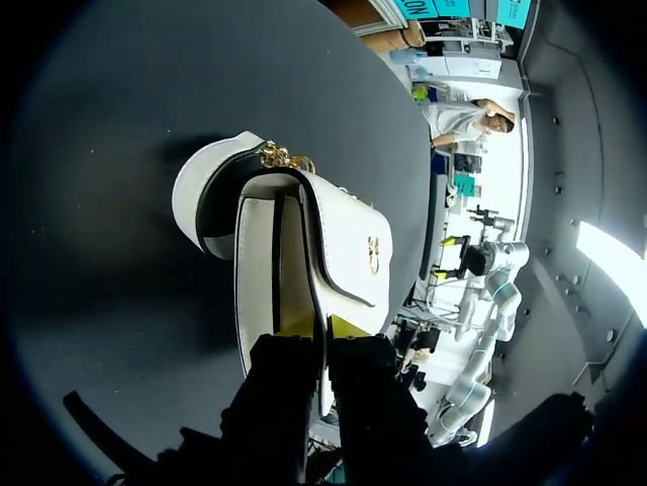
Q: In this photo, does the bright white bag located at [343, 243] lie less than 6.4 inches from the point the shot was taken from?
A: yes
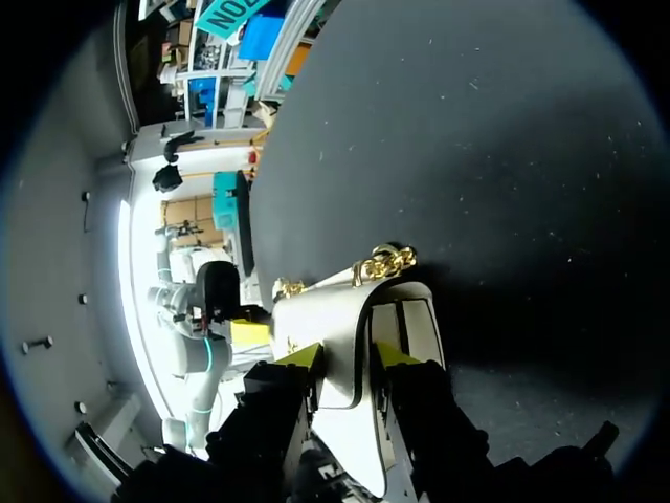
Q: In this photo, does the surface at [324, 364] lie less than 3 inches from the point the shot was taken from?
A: no
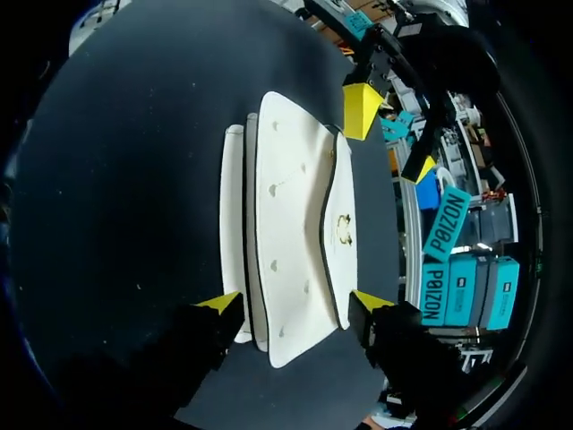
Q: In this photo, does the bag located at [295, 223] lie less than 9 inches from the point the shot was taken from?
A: yes
